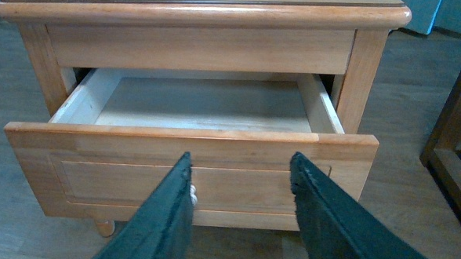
### how far left or right do the fingers have to go to be in line with the drawer at pixel (x=92, y=163)
Left: 13.3 cm

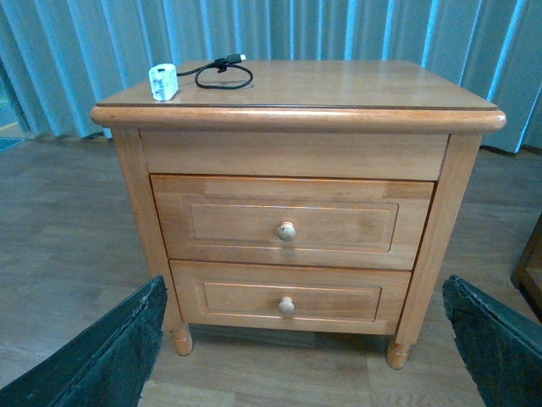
### how far left or right do the fingers have to go to be in line with the drawer at pixel (x=349, y=224)
Right: 9.9 cm

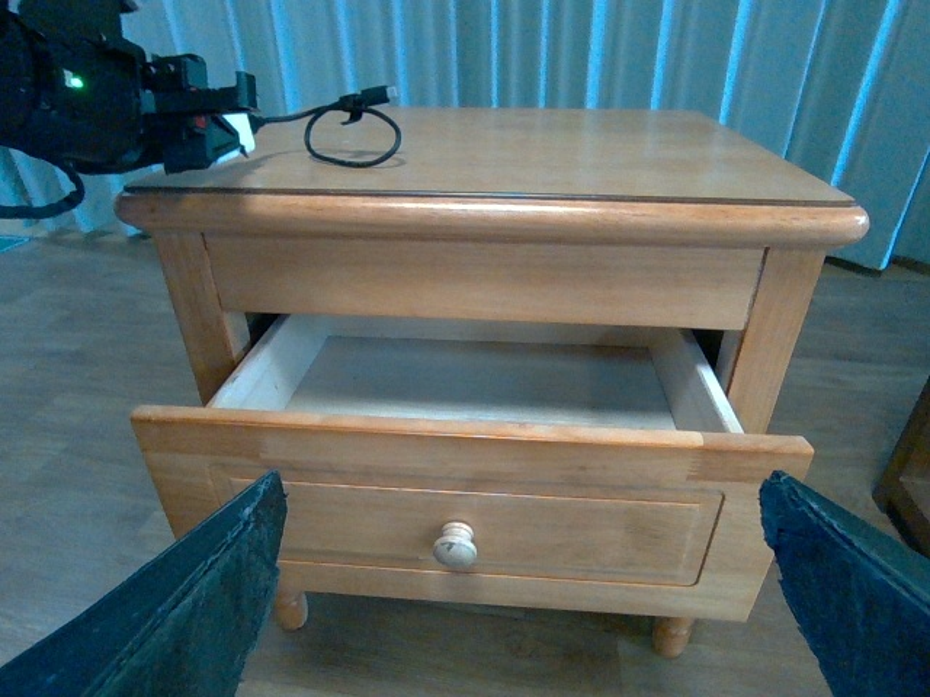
### how far left or right do the fingers have to go to be in line with the drawer at pixel (x=596, y=461)
Right: 6.1 cm

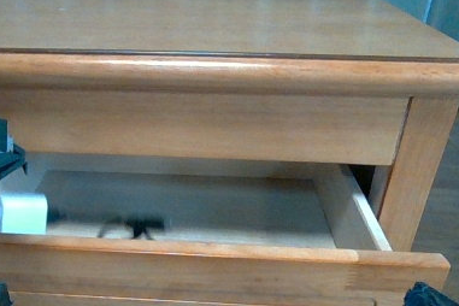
### how far left or right do the fingers have to go to be in line with the drawer at pixel (x=274, y=282)
Right: 6.5 cm

